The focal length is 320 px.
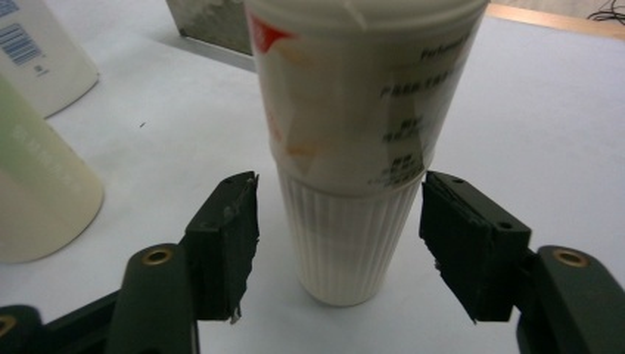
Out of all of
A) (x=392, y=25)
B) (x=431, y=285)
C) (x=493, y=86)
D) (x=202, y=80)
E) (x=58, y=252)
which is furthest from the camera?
(x=202, y=80)

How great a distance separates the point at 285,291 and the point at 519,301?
5.64 inches

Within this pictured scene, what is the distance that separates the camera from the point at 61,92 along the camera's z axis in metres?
0.297

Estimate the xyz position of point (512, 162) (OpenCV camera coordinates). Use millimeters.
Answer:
(155, -11, 244)

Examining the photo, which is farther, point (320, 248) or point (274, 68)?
point (320, 248)

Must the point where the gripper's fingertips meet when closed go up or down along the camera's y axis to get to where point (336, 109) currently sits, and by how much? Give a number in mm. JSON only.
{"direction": "up", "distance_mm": 26}

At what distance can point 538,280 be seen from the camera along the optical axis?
0.210 feet

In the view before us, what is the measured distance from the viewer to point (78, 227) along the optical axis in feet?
0.707

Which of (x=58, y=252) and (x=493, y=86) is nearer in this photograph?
(x=58, y=252)

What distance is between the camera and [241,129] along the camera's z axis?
27.9 cm

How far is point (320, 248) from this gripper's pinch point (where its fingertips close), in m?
0.027

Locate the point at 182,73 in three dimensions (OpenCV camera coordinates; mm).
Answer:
(-135, -110, 333)

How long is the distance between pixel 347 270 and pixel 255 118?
0.180m

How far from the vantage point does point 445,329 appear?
177 mm

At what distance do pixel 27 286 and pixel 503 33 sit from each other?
18.91 inches

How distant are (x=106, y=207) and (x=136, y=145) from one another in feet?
0.203

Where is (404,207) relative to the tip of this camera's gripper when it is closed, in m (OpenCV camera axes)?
(0.022, 0.002, -0.006)

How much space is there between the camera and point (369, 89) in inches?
3.13

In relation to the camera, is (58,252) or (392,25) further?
(58,252)

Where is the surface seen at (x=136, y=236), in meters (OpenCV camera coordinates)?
(-0.121, 0.041, 0.219)

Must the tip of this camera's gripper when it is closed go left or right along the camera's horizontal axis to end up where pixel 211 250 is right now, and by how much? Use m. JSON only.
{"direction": "left", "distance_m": 0.031}

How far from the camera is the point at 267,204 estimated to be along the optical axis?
23.1 cm

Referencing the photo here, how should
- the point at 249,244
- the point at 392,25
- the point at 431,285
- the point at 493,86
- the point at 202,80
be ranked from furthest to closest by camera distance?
the point at 202,80 > the point at 493,86 > the point at 431,285 > the point at 249,244 > the point at 392,25

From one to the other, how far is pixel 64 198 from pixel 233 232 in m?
0.183

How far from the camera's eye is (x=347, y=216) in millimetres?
114

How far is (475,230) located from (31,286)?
0.839ft

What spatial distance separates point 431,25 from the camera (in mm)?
71
